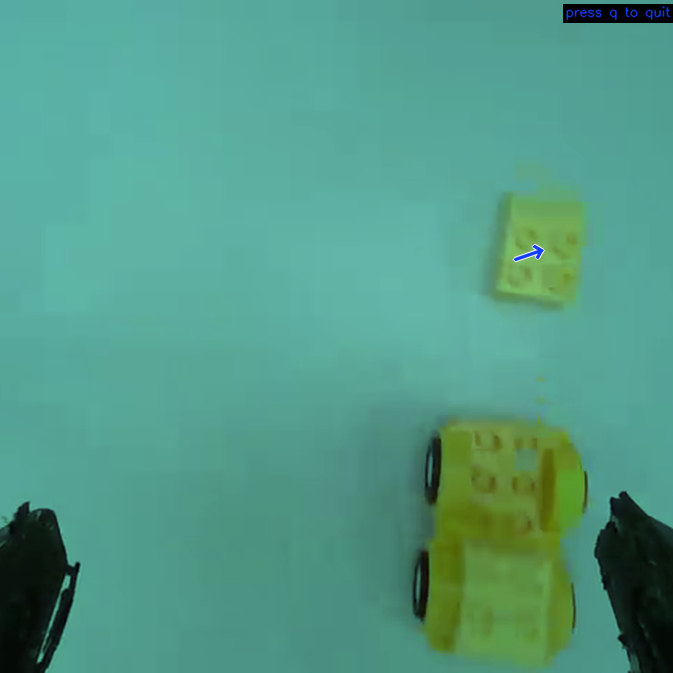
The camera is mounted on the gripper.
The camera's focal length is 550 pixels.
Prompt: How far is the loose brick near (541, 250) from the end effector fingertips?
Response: 17 centimeters

